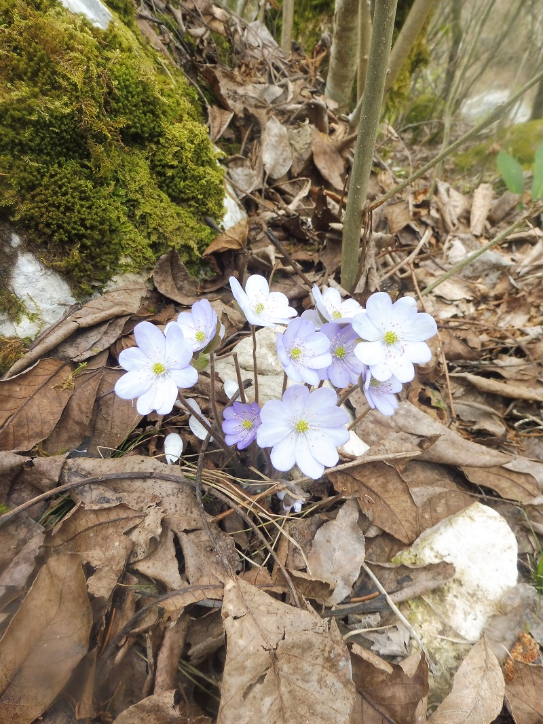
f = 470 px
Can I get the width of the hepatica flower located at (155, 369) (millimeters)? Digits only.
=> 28
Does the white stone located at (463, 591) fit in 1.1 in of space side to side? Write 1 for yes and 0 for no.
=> 0
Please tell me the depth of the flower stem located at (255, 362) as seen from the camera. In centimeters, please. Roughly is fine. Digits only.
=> 16
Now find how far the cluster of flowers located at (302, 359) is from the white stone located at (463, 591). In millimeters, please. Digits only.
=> 100
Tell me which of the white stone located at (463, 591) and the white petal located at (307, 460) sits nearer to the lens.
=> white petal
